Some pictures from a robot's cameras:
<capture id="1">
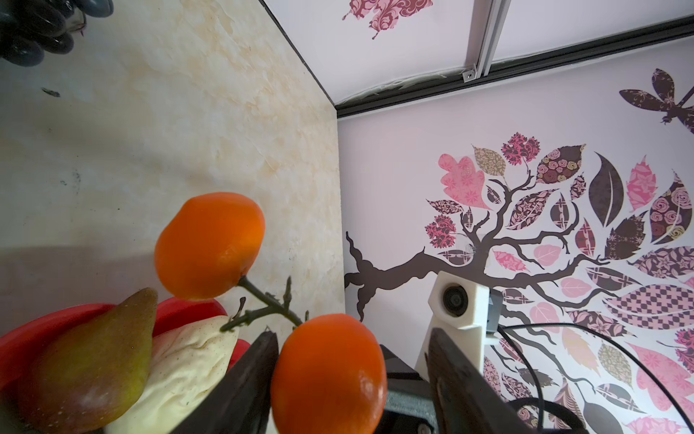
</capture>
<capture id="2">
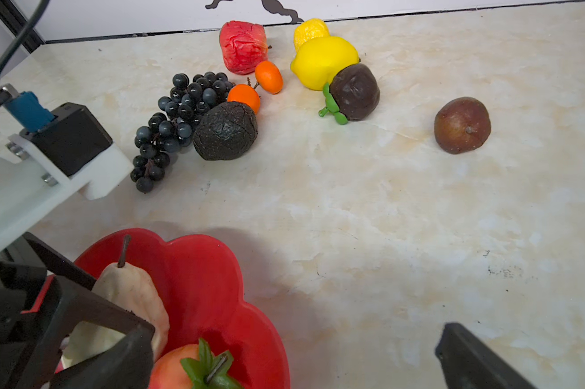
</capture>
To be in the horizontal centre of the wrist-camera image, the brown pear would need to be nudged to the left.
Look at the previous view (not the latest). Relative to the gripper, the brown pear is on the left.
